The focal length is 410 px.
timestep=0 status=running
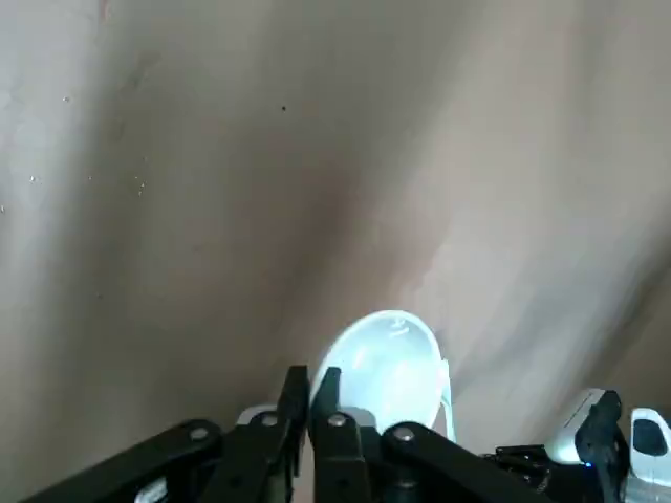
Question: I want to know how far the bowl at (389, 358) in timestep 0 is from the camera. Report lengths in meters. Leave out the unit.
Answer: 0.166

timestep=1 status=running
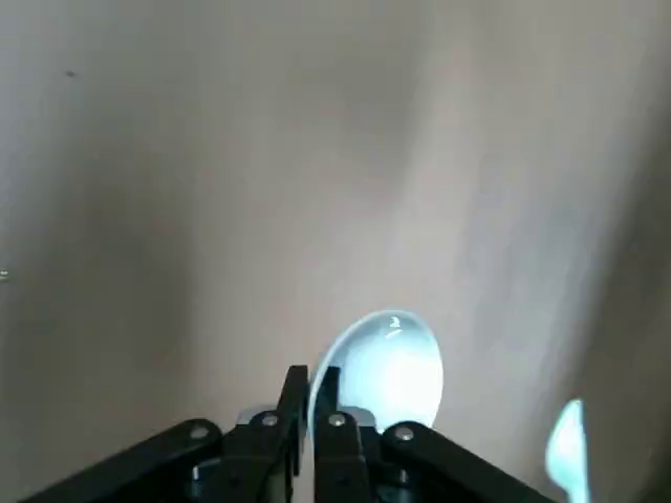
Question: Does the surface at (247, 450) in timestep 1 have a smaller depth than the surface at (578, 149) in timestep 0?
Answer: Yes.

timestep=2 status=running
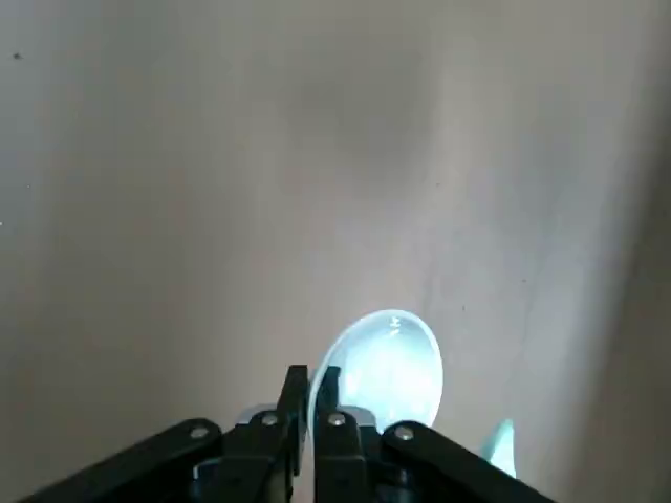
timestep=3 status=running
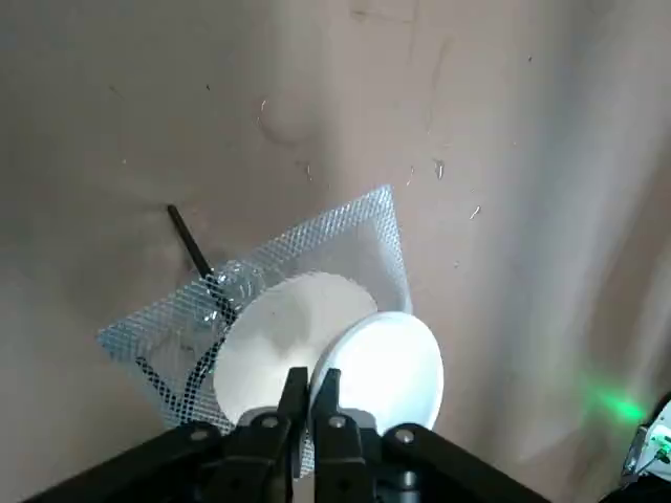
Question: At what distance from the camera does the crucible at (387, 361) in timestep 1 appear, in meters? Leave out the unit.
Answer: 0.166

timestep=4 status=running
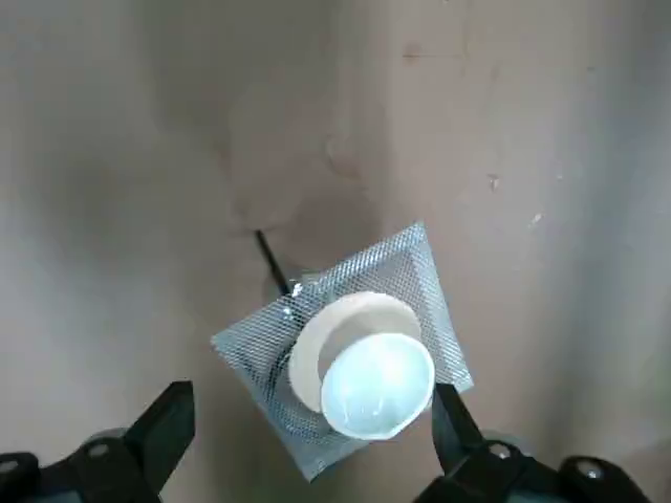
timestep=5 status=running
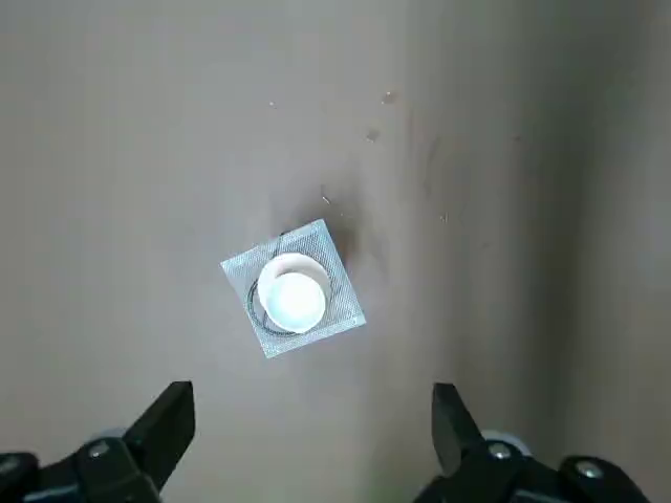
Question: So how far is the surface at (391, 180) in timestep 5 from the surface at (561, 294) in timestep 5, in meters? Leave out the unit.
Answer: 0.294

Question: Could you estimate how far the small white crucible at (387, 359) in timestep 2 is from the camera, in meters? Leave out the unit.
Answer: 0.164

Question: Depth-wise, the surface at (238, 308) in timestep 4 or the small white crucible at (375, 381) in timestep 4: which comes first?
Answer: small white crucible at (375, 381) in timestep 4

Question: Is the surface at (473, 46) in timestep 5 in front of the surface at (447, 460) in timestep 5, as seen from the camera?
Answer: No.

